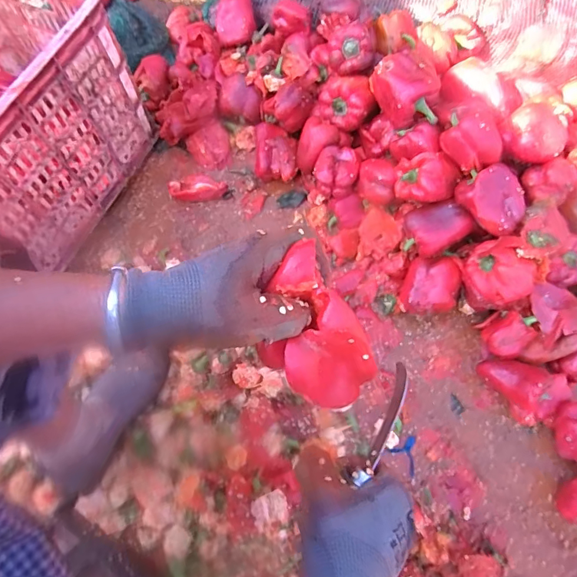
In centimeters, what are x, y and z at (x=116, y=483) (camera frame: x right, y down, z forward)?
(-25.2, 28.7, 66.0)

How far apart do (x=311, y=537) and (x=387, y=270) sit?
0.56 m

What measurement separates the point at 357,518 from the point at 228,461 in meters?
0.37

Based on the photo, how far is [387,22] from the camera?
839 mm

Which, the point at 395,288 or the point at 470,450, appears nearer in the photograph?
the point at 470,450

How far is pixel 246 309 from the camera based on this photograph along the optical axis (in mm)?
278

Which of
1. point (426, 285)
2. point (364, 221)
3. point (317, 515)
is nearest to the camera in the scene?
point (317, 515)

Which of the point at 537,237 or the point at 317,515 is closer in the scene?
the point at 317,515

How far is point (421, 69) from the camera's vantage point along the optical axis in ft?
2.23

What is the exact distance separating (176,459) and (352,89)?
2.149 ft

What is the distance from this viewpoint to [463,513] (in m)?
0.67

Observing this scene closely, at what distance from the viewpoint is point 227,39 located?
93.0 cm

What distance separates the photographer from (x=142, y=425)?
27.67 inches

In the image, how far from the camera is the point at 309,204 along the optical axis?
0.86 m

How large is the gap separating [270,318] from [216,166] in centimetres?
68.7

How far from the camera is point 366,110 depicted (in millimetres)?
761

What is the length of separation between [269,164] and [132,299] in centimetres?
61.4

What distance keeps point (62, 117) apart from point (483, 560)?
34.75 inches

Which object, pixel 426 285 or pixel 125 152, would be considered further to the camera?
pixel 125 152

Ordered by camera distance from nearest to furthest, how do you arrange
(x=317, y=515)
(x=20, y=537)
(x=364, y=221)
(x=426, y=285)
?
(x=317, y=515) < (x=20, y=537) < (x=426, y=285) < (x=364, y=221)

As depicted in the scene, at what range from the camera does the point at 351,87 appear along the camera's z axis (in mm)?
753

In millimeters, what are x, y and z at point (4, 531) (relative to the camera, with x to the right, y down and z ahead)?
(-229, 197, 363)

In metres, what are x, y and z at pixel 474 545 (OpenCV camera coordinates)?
(0.269, 0.373, 0.651)
